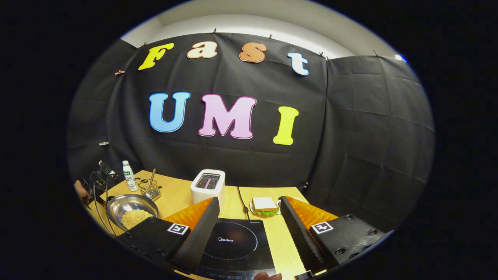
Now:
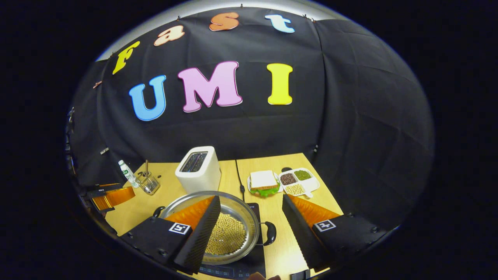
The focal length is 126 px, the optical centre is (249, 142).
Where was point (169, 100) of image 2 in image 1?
[187, 118]
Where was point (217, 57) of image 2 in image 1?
[240, 90]
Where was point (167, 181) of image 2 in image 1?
[169, 194]
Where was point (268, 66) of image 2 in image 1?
[280, 108]
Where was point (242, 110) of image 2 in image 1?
[250, 145]
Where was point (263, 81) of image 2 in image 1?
[273, 121]
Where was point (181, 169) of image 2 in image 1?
[196, 185]
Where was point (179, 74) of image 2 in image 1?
[203, 97]
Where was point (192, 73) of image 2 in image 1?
[215, 99]
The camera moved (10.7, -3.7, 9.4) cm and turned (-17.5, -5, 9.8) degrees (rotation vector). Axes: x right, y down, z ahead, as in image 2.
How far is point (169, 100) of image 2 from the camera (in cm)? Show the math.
In image 1: (187, 118)
Lens distortion: too large to triangulate
Depth ≈ 64.5 cm
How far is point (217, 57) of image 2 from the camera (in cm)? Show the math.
In image 1: (240, 90)
Lens distortion: too large to triangulate
Depth ≈ 57.9 cm
